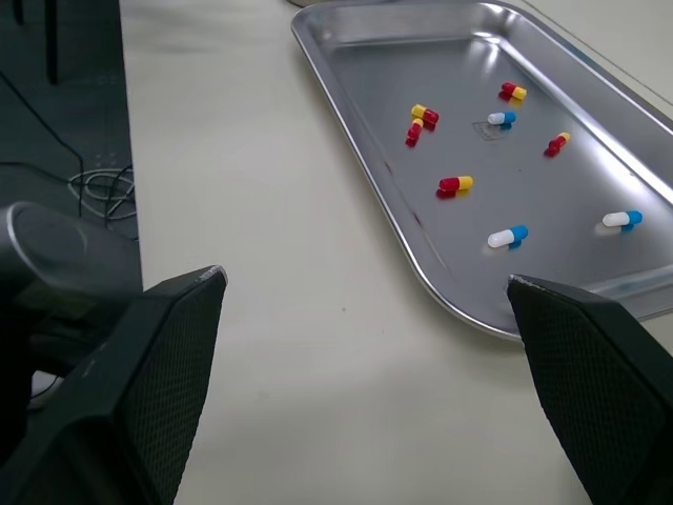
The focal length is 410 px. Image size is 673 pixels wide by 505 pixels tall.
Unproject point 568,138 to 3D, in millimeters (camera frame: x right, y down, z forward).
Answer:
(154, -78, 272)

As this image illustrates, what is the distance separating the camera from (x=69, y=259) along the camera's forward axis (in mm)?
338

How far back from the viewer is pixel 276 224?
215 millimetres

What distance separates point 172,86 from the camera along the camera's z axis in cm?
28.5

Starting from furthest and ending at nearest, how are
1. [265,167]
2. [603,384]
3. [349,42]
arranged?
[349,42]
[265,167]
[603,384]

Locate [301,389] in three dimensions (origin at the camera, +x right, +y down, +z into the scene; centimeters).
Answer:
(-1.4, 5.3, 16.3)

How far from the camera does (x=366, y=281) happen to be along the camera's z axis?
197mm

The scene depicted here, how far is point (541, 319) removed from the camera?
0.088 meters

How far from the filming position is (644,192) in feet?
0.832

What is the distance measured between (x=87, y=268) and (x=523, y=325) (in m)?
0.354

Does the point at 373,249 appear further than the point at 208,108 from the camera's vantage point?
No

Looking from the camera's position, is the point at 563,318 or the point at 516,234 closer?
the point at 563,318

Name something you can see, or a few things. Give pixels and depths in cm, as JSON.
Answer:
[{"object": "floor", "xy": [96, 190], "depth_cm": 126.8}]

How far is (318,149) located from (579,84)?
21.0cm

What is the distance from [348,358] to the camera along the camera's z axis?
0.172 meters

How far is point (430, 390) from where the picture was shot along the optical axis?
6.53 inches

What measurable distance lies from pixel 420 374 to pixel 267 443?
0.217ft

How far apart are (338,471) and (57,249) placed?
0.307m
